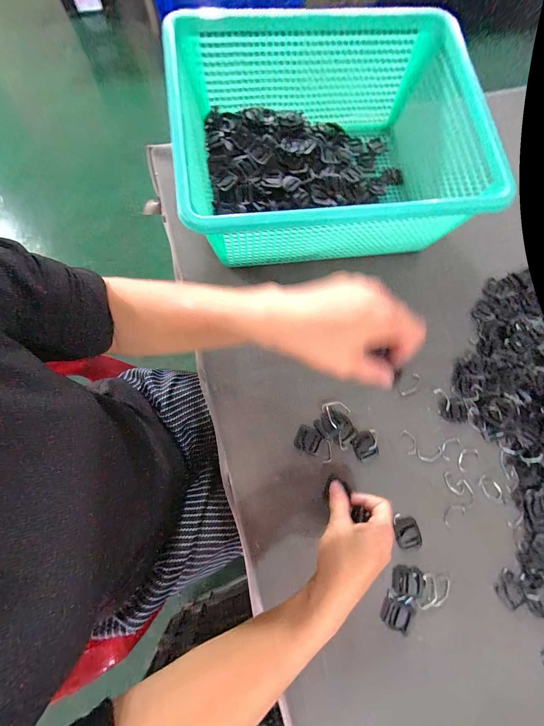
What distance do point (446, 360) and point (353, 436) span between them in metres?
0.178

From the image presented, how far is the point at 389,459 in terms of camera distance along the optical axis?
0.356 metres

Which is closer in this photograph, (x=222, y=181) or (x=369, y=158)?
(x=222, y=181)

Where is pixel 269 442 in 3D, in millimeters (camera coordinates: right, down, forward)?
(-4, 109, 363)

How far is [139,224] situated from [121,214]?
28mm

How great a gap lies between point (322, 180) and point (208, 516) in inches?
21.82

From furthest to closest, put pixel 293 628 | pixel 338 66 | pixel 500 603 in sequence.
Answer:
pixel 338 66 → pixel 500 603 → pixel 293 628

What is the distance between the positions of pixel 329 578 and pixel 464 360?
13.26 inches

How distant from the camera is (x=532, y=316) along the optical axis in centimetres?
39.9

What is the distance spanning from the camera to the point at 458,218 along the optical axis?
1.106 ft

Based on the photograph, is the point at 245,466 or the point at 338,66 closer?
the point at 245,466

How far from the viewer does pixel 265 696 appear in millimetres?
204

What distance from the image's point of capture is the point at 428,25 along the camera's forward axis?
14.85 inches

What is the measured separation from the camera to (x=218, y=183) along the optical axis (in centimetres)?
40.5

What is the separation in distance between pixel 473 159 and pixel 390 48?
0.208 m

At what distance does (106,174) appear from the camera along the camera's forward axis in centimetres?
38.1

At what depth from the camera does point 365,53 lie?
1.271ft

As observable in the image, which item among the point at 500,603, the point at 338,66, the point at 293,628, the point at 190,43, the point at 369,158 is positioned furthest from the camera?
the point at 369,158

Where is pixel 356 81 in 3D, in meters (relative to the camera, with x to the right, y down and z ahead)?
(0.128, -0.424, 0.417)

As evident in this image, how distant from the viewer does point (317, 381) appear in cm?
36.3

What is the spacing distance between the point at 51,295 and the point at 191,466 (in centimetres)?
31.5

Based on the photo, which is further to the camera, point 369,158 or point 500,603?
point 369,158

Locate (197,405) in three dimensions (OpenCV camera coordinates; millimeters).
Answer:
(-127, 74, 461)
